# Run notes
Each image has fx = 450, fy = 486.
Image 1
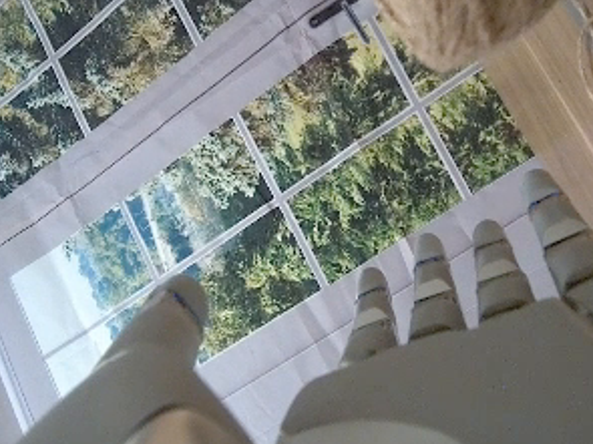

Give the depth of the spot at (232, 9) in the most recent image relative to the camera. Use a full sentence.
The depth at the spot at (232, 9) in the most recent image is 58.5 cm.
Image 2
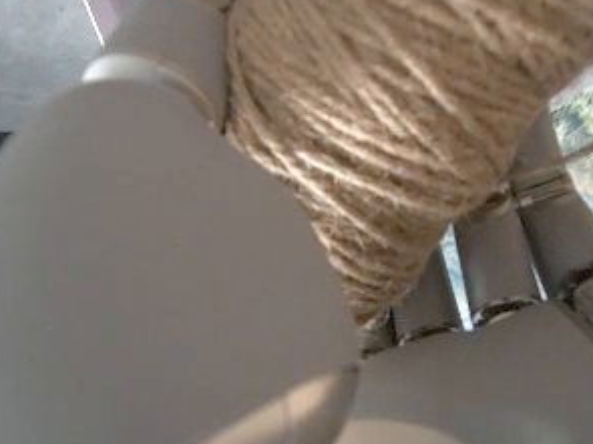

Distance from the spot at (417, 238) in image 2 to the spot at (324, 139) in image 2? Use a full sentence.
distance from the spot at (324, 139) in image 2 to the spot at (417, 238) in image 2 is roughly 2.6 cm
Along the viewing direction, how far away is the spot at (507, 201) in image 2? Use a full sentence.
Looking through the camera, the spot at (507, 201) in image 2 is about 10.5 cm away.
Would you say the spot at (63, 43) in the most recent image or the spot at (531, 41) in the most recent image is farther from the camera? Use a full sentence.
Comparing the spot at (531, 41) in the most recent image and the spot at (63, 43) in the most recent image, the more distant object is the spot at (63, 43) in the most recent image.
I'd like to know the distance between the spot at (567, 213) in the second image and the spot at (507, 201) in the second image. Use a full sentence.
The actual distance between the spot at (567, 213) in the second image and the spot at (507, 201) in the second image is close to 1.4 cm.
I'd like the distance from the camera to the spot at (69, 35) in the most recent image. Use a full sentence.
The spot at (69, 35) in the most recent image appears at a camera distance of 117.0 cm.
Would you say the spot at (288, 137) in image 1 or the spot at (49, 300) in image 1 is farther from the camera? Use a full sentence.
Between the spot at (288, 137) in image 1 and the spot at (49, 300) in image 1, the greater distance from the camera belongs to the spot at (49, 300) in image 1.
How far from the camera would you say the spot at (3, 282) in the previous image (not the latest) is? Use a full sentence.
Seen from the camera, the spot at (3, 282) in the previous image (not the latest) lies at a depth of 69.6 cm.
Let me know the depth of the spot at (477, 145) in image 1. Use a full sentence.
Along the camera's viewing axis, the spot at (477, 145) in image 1 is 50.1 cm out.
